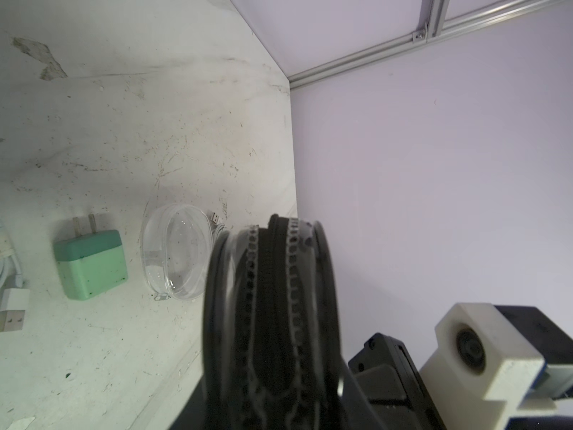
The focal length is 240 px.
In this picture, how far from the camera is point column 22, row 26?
17.9cm
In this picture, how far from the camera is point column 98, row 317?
21.5cm
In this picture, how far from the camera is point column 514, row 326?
12.0cm
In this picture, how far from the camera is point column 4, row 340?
16.1cm
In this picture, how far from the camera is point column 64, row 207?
19.7cm
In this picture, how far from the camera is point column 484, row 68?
59.8cm
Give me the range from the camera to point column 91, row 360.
20.8cm
